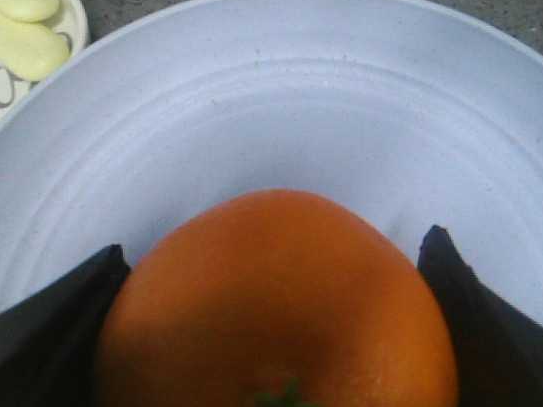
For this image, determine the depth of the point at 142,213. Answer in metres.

0.169

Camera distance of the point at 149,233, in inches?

6.7

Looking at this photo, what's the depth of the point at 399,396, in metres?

0.080

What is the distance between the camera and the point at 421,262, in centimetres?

11.6

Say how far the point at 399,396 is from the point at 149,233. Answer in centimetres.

11.1

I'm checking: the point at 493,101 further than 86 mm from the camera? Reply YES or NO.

YES

